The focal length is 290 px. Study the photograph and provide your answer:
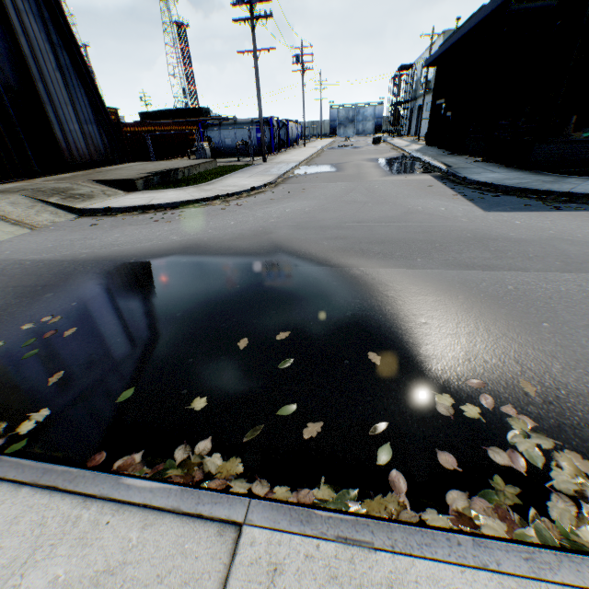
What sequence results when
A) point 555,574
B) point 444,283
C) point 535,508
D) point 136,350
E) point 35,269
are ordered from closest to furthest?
point 555,574 → point 535,508 → point 136,350 → point 444,283 → point 35,269

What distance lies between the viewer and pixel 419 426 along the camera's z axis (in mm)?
2312

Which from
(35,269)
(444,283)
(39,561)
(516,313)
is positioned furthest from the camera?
(35,269)

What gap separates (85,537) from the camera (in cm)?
161

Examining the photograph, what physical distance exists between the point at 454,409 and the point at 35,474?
10.1 feet

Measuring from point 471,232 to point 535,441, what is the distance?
5.11 metres

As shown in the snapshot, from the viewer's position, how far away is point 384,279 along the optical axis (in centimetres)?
454

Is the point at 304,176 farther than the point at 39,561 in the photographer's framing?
Yes

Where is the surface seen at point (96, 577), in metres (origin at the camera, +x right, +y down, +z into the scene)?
(-0.98, 1.40, 1.46)

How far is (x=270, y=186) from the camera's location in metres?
12.5

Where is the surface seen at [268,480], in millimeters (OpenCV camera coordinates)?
(-179, 1274, 2014)

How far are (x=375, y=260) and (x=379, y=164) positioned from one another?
1497 centimetres

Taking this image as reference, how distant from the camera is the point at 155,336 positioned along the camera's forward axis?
3.55 m

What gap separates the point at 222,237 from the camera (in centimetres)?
678

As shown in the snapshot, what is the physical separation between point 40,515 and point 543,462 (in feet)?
10.5

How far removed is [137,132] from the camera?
74.4 feet

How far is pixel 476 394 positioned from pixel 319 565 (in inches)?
74.1

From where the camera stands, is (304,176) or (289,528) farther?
(304,176)

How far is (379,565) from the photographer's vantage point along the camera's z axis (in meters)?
1.44

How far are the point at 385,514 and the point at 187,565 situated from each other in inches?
44.1

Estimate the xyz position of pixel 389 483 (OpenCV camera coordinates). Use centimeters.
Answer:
(63, 126, 196)

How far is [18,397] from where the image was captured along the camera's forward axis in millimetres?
2807

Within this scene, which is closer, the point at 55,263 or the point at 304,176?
the point at 55,263
